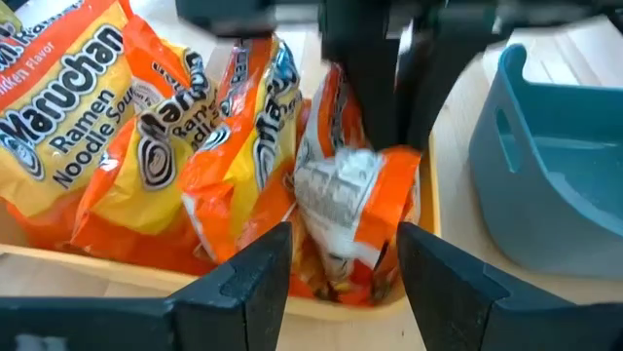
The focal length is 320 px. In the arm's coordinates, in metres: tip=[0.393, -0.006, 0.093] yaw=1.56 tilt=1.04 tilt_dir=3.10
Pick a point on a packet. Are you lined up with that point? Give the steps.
Packet: pixel (247, 147)
Spot straight below the gripper: (333, 275)
Gap right in the image ≈ -0.035 m
Gap up in the image ≈ 0.030 m
Image right, in the arm's axes = (cos(yaw), sin(yaw)) = (cos(1.56), sin(1.56)) = (0.011, 1.000)
Image up, in the arm's axes = (-sin(yaw), cos(yaw)) = (-1.000, 0.011)
Move = gap right × image right + gap up × image up = -0.035 × (0.011, 1.000) + 0.030 × (-1.000, 0.011) = (-0.030, -0.035) m
Goal = tip + move = (0.393, -0.006) + (-0.030, -0.035) = (0.363, -0.041) m
Distance to move = √((-0.030)² + (-0.035)²) = 0.046 m
Lined up (within 0.02 m)? 0.046 ≥ 0.02, so no
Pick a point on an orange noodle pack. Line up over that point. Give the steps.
Orange noodle pack: pixel (134, 230)
Spot straight below the gripper: (333, 275)
Gap right in the image ≈ -0.079 m
Gap up in the image ≈ 0.007 m
Image right, in the arm's axes = (cos(yaw), sin(yaw)) = (cos(1.56), sin(1.56)) = (0.011, 1.000)
Image up, in the arm's axes = (-sin(yaw), cos(yaw)) = (-1.000, 0.011)
Move = gap right × image right + gap up × image up = -0.079 × (0.011, 1.000) + 0.007 × (-1.000, 0.011) = (-0.008, -0.079) m
Goal = tip + move = (0.393, -0.006) + (-0.008, -0.079) = (0.385, -0.085) m
Distance to move = √((-0.008)² + (-0.079)²) = 0.079 m
Lined up to begin with (within 0.02 m)? 0.079 ≥ 0.02, so no
